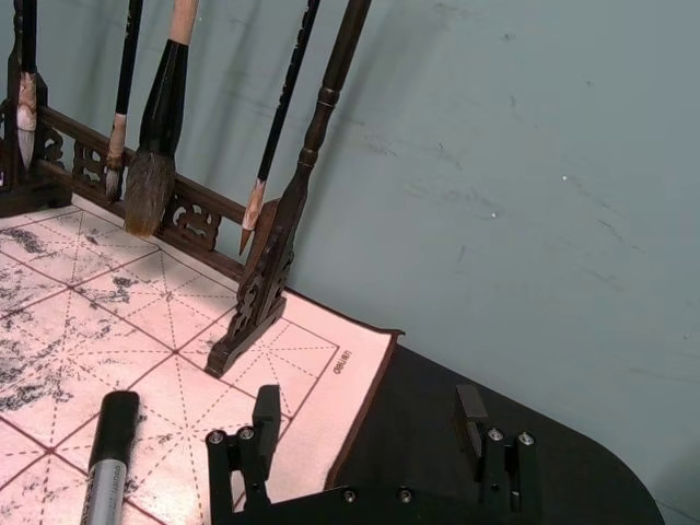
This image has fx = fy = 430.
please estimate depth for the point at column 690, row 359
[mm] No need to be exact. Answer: About 370 millimetres from the camera.
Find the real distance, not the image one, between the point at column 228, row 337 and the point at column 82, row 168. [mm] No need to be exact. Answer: It comes to 193 millimetres.
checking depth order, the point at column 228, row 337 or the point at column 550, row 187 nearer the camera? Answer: The point at column 228, row 337, I think.
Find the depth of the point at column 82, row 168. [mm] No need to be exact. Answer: The depth is 354 millimetres.
